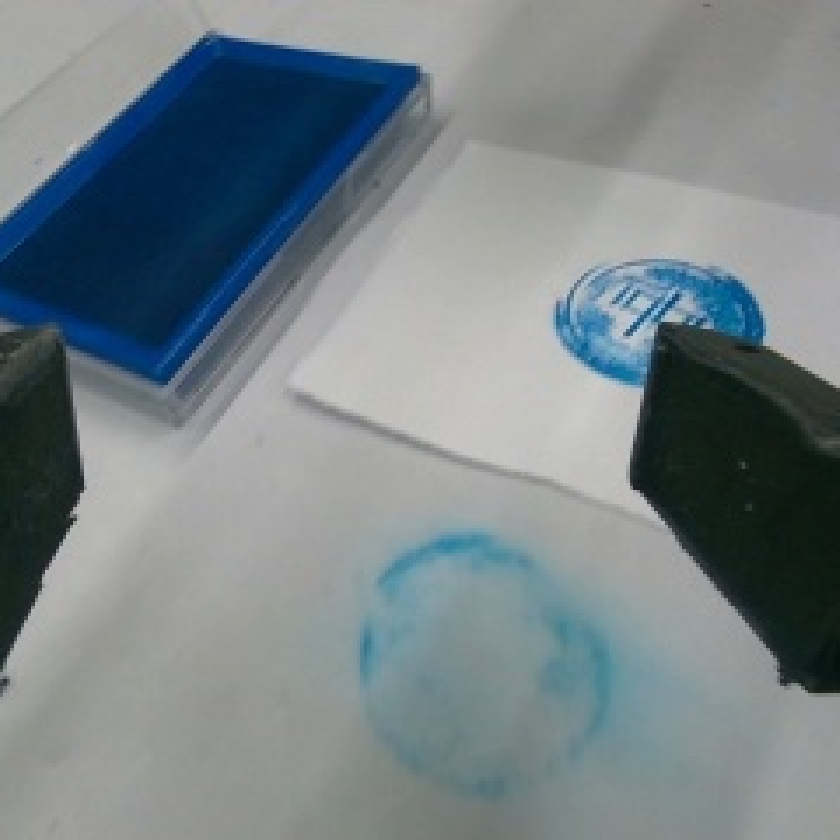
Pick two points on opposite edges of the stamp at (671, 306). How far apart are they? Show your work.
Real span ≈ 4.6 cm
Opposite edges: (566, 345), (740, 282)
Span in pixels = sqrt((740 - 566)^2 + (345 - 282)^2) = 185 px
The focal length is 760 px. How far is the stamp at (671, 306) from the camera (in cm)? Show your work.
Distance from the camera = focal length * real span / span in pixels = 760 * 4.6 / 185 = 18.9 cm
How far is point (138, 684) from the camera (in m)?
0.15
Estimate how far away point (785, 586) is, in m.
0.07
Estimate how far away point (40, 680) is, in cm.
15.4
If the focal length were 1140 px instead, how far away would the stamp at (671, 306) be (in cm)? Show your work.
Distance from the camera = focal length * real span / span in pixels = 1140 * 4.6 / 185 = 28.3 cm
